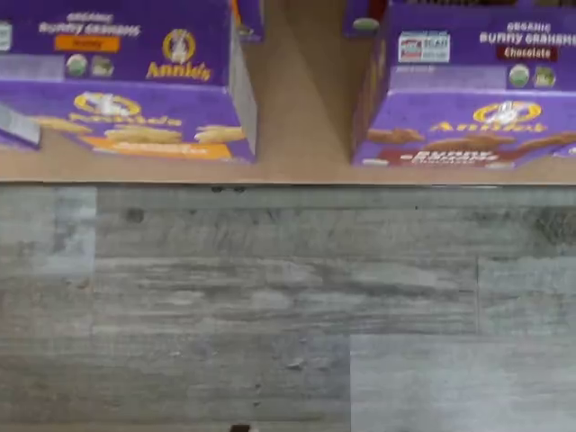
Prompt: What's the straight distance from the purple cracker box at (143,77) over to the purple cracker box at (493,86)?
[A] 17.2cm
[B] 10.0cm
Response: A

